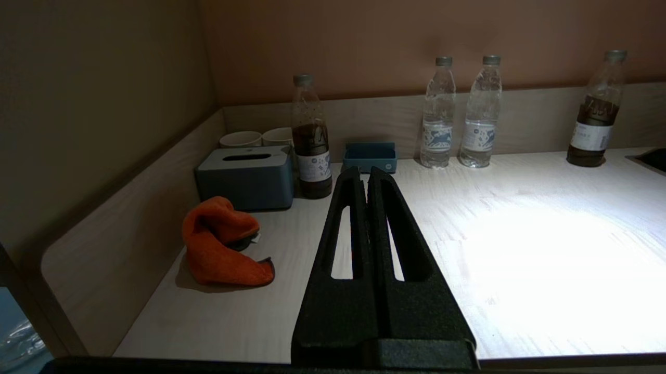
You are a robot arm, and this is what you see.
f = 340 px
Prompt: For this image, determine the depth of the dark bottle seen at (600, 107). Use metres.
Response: The camera is separated from the dark bottle seen at (600, 107) by 0.663 m.

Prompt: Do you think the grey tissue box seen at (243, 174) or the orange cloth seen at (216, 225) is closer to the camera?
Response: From the camera's viewpoint, the closer of the grey tissue box seen at (243, 174) and the orange cloth seen at (216, 225) is the orange cloth.

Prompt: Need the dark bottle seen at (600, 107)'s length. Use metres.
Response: The longest visible dimension of the dark bottle seen at (600, 107) is 0.227 m.

